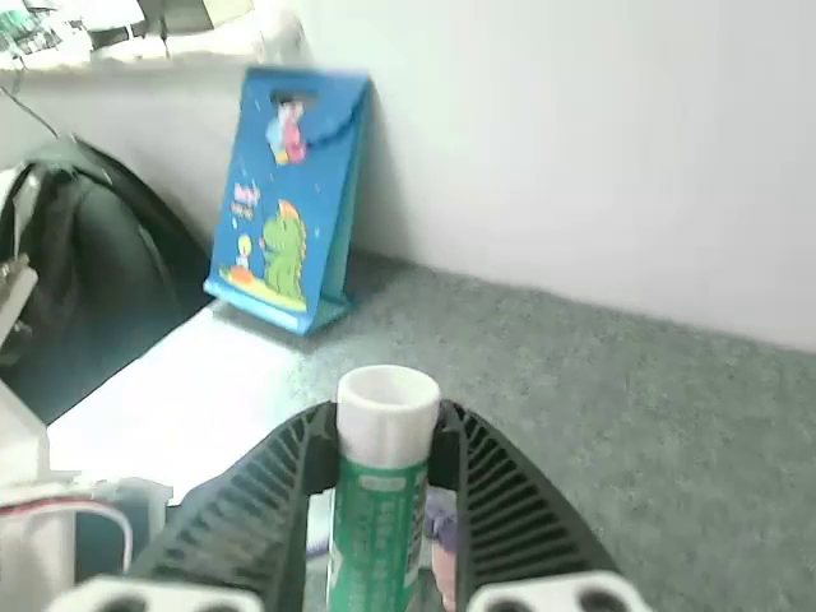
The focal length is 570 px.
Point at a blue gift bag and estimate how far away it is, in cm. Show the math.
Location: (291, 199)
Opposite edges: (274, 324), (301, 69)
Size in the image = √((301 - 274)² + (324 - 69)²) = 256 px
Real size ≈ 27.8 cm
Distance = focal length × real size / size in the image = 570 × 27.8 / 256 = 61.9 cm
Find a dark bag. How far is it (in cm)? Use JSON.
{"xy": [77, 268], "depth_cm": 84.3}
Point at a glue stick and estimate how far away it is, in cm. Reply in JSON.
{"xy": [380, 492], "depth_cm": 11.9}
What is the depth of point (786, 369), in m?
0.460
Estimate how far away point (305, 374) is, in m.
0.584
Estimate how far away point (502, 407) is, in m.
0.493
